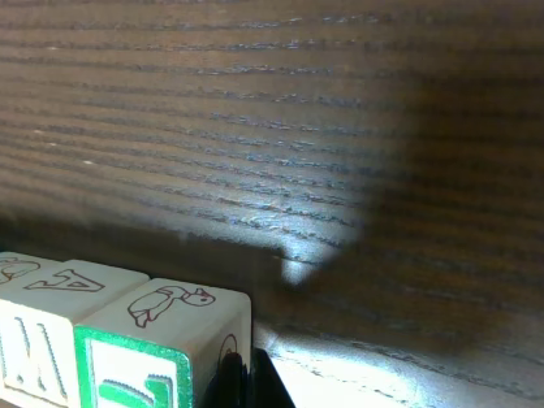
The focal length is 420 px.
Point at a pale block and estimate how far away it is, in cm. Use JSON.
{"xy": [33, 316], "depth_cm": 9.6}
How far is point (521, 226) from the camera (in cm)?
8.0
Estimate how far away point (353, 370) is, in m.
0.101
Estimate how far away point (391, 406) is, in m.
0.099
